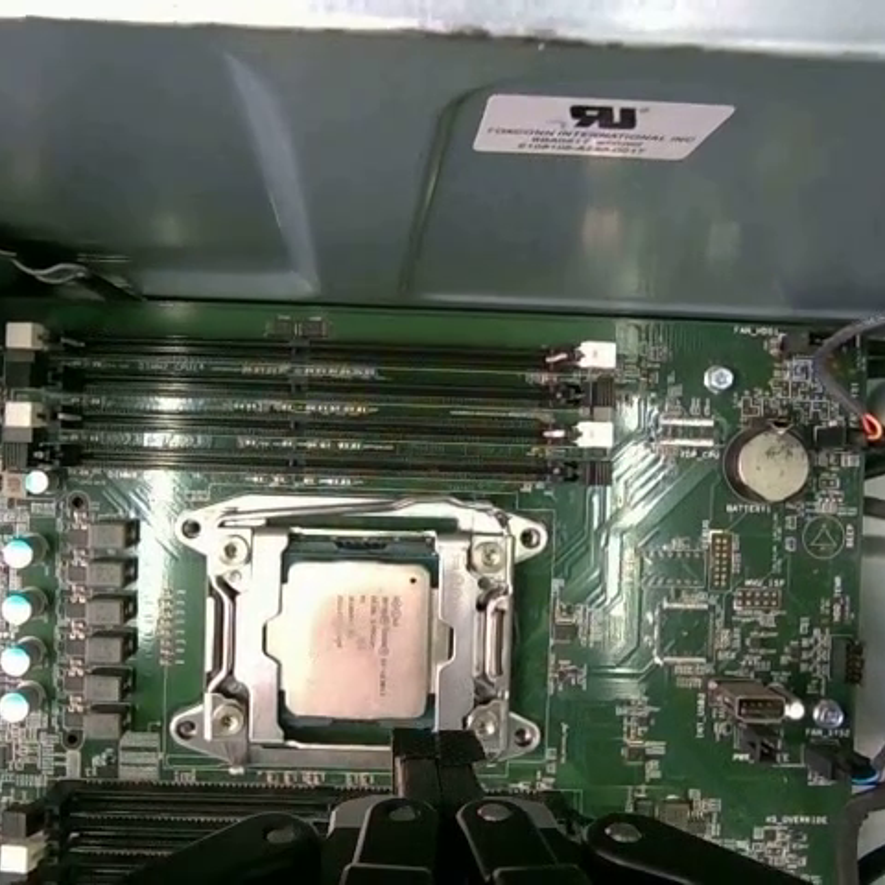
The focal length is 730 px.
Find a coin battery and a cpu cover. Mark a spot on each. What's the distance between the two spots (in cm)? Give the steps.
Coin battery: at (762, 461), depth ≈ 20.0 cm
Cpu cover: at (362, 539), depth ≈ 20.1 cm
Difference across the image ≈ 11.2 cm
Depth difference = 20.1 - 20.0 = 0.1 cm
Total distance = sqrt(difference across the image^2 + depth difference^2) = sqrt(11.2^2 + 0.1^2) = 11.2 cm
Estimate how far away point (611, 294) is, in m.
0.188
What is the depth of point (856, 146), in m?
0.095
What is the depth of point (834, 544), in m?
0.207
